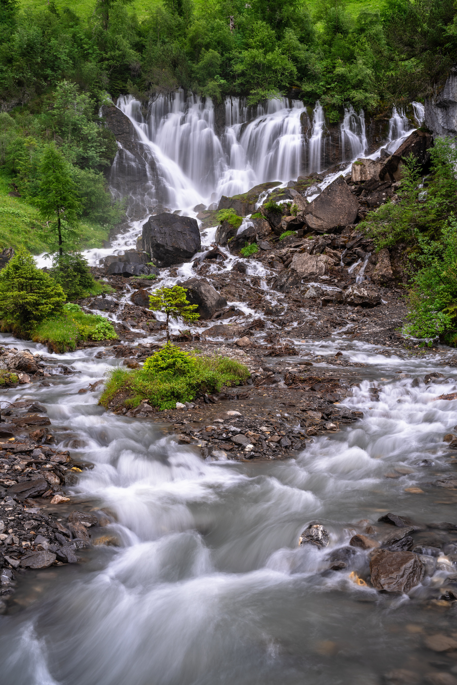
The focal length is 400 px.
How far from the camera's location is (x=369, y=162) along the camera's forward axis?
81.7ft

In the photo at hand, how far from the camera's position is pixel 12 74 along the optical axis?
36750 millimetres

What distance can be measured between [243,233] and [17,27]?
35666 mm

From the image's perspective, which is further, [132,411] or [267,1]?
[267,1]

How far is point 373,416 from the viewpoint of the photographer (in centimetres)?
770

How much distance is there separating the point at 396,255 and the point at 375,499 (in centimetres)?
1617

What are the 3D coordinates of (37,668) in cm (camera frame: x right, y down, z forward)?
(-141, 240, 293)

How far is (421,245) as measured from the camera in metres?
13.1

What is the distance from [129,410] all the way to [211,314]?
985 cm

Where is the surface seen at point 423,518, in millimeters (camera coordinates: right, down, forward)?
(2100, 1889, 4285)

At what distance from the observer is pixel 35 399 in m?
8.45

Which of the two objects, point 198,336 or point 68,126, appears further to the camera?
point 68,126

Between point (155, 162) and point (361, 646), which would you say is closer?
point (361, 646)

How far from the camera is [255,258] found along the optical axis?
907 inches

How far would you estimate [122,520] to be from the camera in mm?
4699

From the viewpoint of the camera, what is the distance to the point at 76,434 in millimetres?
6715

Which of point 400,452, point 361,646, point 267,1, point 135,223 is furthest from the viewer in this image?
point 267,1

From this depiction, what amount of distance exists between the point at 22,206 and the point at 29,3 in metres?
54.6

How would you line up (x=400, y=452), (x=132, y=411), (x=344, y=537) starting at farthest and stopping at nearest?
(x=132, y=411) > (x=400, y=452) > (x=344, y=537)

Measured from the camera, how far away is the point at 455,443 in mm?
6254

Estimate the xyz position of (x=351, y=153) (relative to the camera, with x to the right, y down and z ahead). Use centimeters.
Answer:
(1005, -1545, 3259)

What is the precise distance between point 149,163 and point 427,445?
36.2m

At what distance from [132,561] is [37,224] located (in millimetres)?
26370
